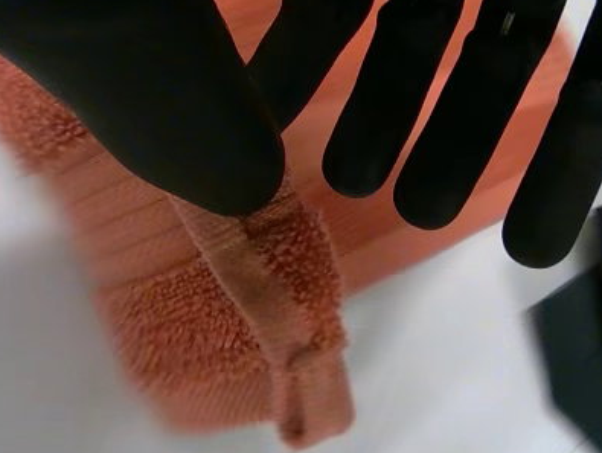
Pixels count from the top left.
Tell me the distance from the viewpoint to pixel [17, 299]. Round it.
Close to 20 cm.
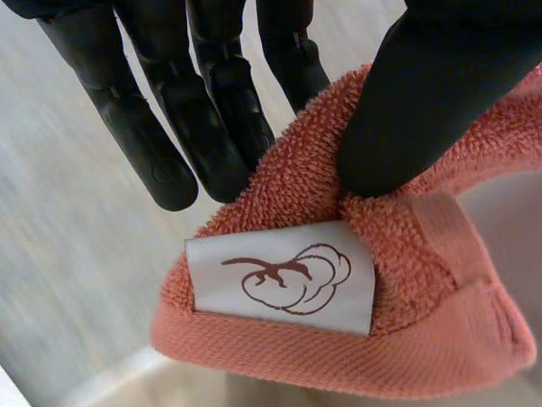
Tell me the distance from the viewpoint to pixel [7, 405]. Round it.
Close to 44 cm.
